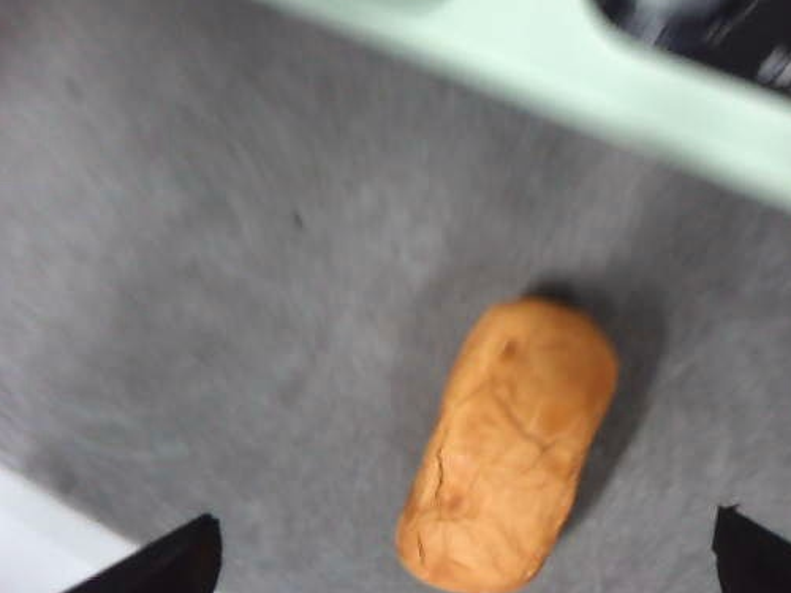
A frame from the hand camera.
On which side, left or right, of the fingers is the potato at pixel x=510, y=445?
Right.
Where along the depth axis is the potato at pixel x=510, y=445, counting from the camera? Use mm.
196 millimetres.
